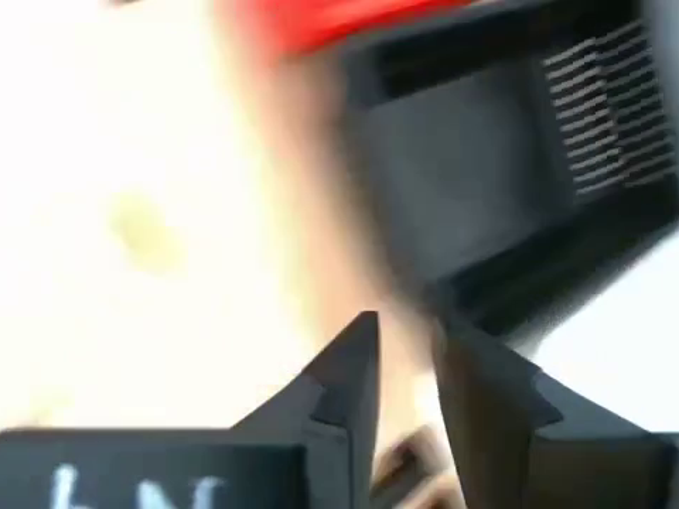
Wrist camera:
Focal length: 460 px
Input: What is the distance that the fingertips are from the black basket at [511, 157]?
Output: approx. 12.9 in
